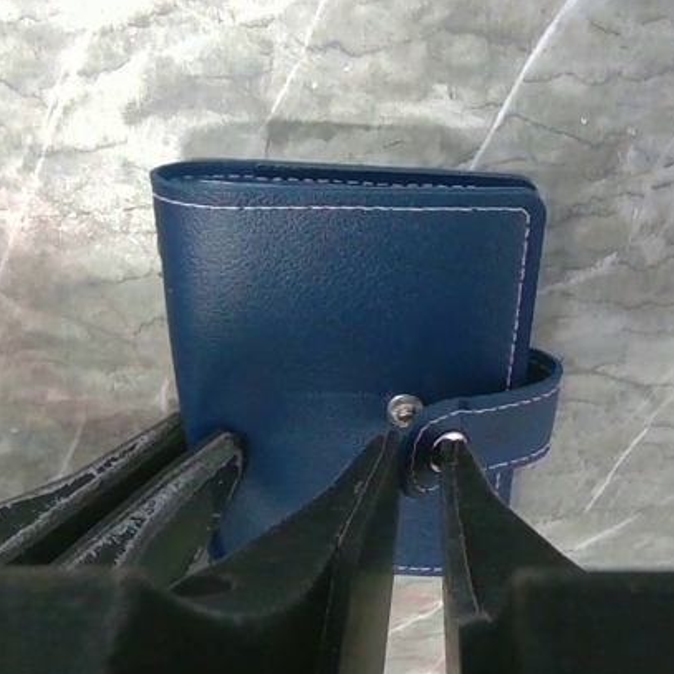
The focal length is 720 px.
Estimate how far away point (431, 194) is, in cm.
13.7
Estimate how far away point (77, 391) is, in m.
0.172
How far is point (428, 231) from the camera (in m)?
0.140
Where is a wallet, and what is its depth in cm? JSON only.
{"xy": [351, 274], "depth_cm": 14.4}
